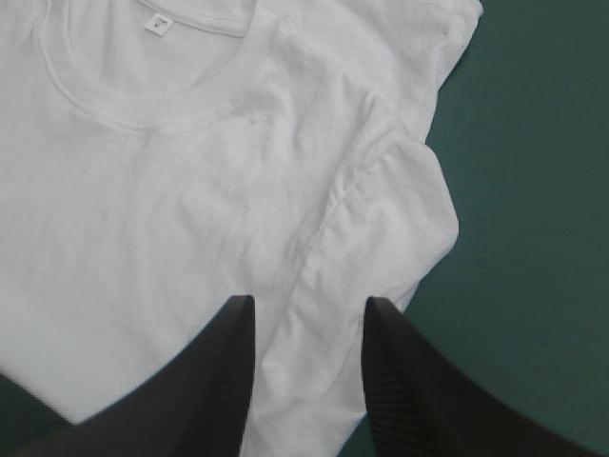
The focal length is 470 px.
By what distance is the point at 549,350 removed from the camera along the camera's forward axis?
24.9 cm

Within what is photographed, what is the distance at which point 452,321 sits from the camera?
25.8 cm

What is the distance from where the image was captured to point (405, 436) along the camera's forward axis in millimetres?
80

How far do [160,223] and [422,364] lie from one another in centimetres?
23.3

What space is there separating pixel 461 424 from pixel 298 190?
0.723 ft

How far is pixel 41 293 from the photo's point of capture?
0.938ft

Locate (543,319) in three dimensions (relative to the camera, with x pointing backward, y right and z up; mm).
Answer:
(-252, 128, -60)

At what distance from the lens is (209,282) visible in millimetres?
277

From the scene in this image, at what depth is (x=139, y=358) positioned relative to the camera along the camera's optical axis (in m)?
0.271

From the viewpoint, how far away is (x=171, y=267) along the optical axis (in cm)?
28.3

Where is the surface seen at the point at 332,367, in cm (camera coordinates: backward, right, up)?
(-23.9, 1.5, -8.1)

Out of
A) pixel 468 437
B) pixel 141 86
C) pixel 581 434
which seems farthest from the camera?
pixel 141 86

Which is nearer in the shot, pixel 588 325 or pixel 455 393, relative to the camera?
pixel 455 393

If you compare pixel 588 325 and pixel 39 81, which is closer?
pixel 588 325

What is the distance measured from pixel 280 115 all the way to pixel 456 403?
0.796ft

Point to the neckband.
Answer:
[144,118]

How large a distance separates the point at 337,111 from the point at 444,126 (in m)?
0.065

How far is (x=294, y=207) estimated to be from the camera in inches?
11.03
